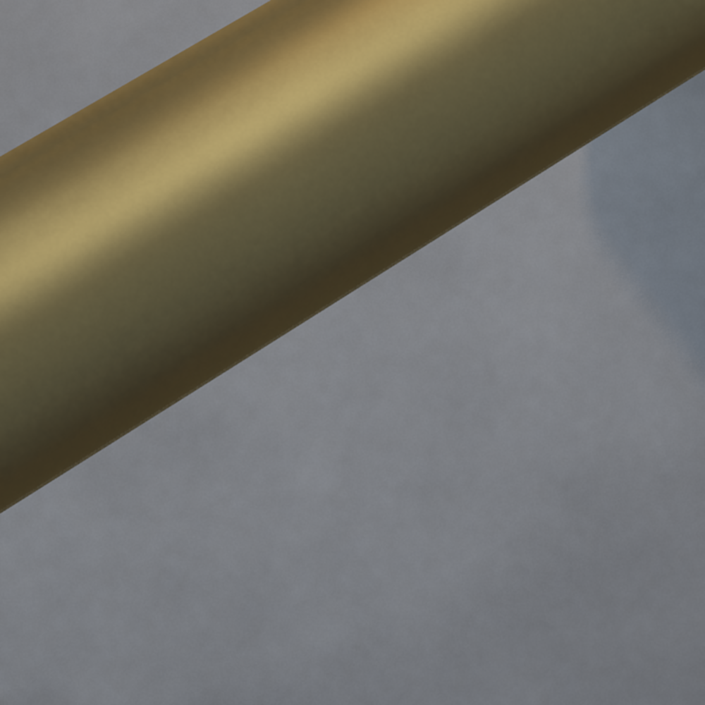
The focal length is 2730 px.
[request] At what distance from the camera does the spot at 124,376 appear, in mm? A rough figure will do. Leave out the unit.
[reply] 531
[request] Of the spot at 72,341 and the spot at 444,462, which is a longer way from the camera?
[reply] spot at 444,462
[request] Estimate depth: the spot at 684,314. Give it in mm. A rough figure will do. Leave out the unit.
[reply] 1001
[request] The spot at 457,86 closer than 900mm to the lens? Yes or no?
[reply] yes
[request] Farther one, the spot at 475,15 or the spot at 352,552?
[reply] spot at 352,552
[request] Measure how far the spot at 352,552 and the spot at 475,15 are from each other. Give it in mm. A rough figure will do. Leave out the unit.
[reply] 444
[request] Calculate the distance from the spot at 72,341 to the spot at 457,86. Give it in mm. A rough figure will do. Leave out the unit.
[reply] 96
